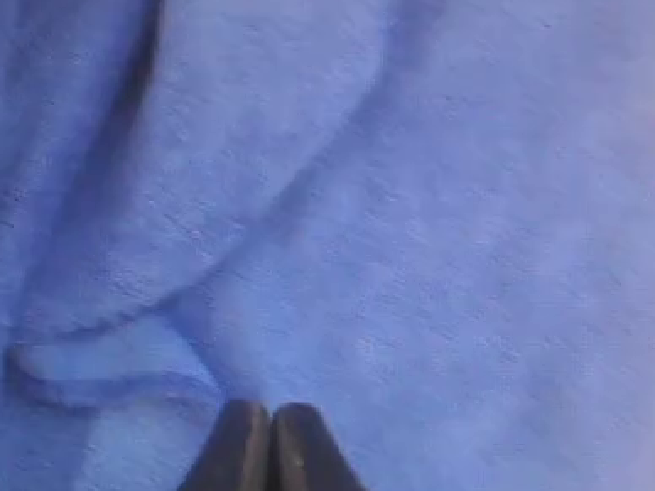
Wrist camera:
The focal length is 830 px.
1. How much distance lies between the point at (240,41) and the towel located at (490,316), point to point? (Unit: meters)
0.073 meters
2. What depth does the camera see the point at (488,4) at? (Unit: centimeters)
16.9 centimeters
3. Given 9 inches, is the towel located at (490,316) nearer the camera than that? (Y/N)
Y
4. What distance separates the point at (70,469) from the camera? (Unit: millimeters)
187 millimeters
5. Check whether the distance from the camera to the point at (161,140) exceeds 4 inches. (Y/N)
Y
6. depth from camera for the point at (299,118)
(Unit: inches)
6.6 inches
